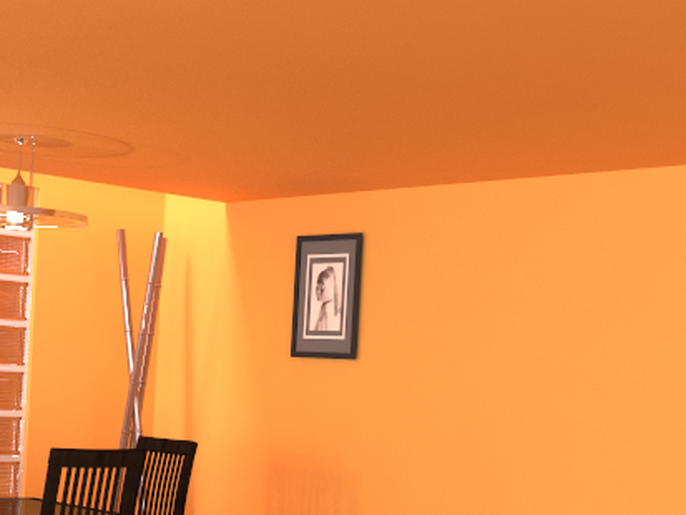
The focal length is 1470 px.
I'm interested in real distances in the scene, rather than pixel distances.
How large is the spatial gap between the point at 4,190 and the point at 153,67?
4.37 feet

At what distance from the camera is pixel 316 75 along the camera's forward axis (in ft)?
11.2

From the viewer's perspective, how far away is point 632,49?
2.94 m

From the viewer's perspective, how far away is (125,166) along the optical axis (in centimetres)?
513

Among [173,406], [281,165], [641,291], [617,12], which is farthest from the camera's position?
[173,406]

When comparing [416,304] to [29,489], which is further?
[29,489]

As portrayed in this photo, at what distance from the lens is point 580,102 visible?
3.50 metres

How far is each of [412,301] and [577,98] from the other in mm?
1767

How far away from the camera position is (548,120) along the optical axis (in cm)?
376

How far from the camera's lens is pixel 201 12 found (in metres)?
2.89

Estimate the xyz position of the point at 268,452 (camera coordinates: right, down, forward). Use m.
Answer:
(-0.29, 0.75, 5.65)

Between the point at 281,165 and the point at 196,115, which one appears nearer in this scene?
the point at 196,115

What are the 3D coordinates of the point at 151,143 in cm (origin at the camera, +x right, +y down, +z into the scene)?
(-58, -34, 457)

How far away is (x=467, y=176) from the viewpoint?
4.84m

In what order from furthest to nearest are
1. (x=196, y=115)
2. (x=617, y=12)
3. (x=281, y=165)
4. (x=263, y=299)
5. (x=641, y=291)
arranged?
(x=263, y=299) → (x=281, y=165) → (x=641, y=291) → (x=196, y=115) → (x=617, y=12)

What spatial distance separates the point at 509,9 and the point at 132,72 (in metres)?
1.12

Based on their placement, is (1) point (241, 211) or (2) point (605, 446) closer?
(2) point (605, 446)

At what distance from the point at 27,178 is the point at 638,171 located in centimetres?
257

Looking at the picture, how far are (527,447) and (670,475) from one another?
57cm

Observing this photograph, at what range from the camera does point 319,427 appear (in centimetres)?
543

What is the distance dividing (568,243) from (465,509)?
95 centimetres

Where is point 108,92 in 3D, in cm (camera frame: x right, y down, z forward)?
(-58, -41, 378)

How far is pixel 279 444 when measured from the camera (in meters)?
5.60
